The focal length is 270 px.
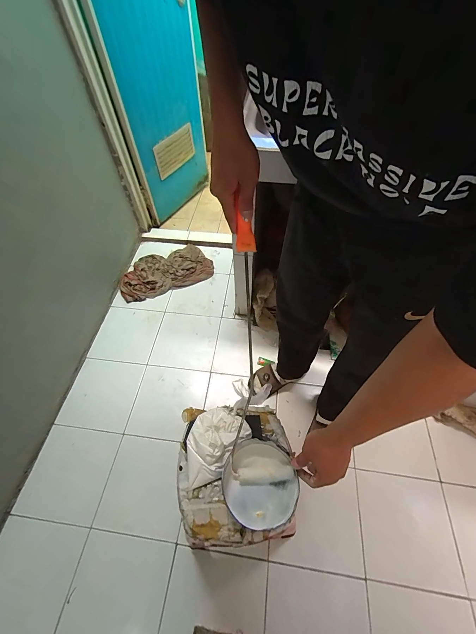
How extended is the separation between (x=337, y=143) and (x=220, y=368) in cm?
103.2

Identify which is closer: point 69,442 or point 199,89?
point 69,442

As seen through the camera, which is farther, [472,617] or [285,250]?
[472,617]

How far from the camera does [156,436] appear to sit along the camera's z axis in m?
1.08

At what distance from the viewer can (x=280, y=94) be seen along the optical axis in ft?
0.92

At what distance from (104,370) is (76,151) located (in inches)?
39.98

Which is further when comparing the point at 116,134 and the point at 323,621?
the point at 116,134

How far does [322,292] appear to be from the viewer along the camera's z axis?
29.96 inches

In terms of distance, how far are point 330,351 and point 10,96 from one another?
1499 mm

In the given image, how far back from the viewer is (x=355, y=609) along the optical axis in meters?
0.80

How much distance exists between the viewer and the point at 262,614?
2.601 feet

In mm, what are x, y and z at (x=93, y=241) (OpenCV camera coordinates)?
(-745, -388, 1381)

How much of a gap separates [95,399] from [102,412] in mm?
68

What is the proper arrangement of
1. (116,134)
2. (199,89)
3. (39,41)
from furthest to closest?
(199,89), (116,134), (39,41)

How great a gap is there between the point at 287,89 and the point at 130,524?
122.5cm

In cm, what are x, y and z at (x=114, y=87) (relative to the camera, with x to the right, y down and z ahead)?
(-57.1, -106.1, 123.6)

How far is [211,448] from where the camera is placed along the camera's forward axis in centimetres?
55.4

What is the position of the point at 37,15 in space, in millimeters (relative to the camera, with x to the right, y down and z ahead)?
(-711, -1071, 950)

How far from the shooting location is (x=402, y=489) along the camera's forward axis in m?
0.95

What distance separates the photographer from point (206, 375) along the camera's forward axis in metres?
1.20

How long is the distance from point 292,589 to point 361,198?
3.635ft

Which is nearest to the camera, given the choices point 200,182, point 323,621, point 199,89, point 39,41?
point 323,621

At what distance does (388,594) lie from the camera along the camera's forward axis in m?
0.81
